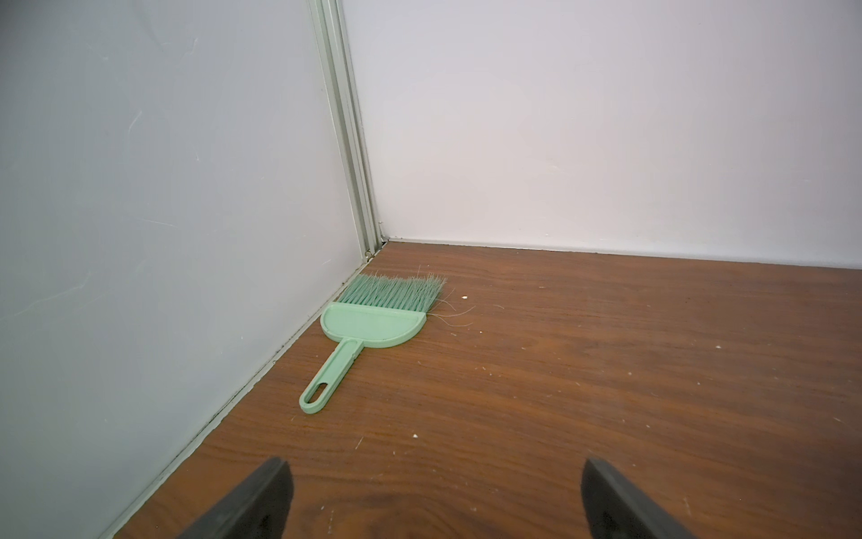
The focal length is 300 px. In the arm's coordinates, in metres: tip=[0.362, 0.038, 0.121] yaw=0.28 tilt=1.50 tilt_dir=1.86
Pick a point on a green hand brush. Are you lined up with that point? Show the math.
Green hand brush: at (373, 321)
Spot straight below the gripper: below the image
Gap right in the image ≈ -0.071 m
Gap up in the image ≈ 0.216 m
Image right, in the arm's axes = (cos(yaw), sin(yaw)) = (cos(0.28), sin(0.28)) = (0.961, 0.276)
Image up, in the arm's axes = (-sin(yaw), cos(yaw)) = (-0.276, 0.961)
Move = gap right * image right + gap up * image up = -0.071 * (0.961, 0.276) + 0.216 * (-0.276, 0.961) = (-0.128, 0.188) m
New position = tip + move = (0.362, 0.038) + (-0.128, 0.188) = (0.234, 0.226) m
Length of the move = sqrt((-0.128)^2 + 0.188^2) = 0.227 m
Lined up (within 0.02 m)? 0.227 >= 0.02, so no
